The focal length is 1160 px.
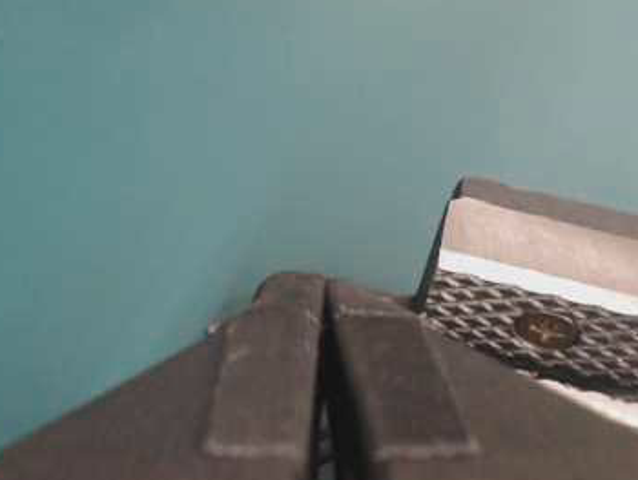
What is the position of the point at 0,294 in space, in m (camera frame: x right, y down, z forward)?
(-0.069, 0.012, 0.249)

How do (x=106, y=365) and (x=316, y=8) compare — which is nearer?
(x=106, y=365)

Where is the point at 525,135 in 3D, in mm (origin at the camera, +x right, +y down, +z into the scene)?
(52, -26, 297)

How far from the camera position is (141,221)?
0.873 ft

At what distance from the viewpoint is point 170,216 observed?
268 mm

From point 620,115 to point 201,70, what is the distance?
0.360ft

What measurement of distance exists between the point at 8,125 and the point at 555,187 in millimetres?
134

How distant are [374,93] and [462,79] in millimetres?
24

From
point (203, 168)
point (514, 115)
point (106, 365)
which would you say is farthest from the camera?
point (514, 115)

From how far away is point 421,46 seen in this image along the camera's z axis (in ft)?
1.019

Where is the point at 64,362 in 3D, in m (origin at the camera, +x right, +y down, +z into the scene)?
(-0.053, 0.026, 0.242)

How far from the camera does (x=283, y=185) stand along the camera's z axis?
10.93 inches

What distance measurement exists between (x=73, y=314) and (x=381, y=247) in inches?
2.84

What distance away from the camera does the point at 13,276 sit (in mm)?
252

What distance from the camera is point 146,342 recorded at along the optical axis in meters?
0.247

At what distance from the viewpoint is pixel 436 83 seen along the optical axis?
0.995 feet

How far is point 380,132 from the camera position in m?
0.291

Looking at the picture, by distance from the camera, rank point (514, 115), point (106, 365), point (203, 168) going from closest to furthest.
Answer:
point (106, 365) → point (203, 168) → point (514, 115)

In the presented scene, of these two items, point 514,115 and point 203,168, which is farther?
point 514,115

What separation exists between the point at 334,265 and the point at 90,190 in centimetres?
6.0

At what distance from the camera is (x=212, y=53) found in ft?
0.981
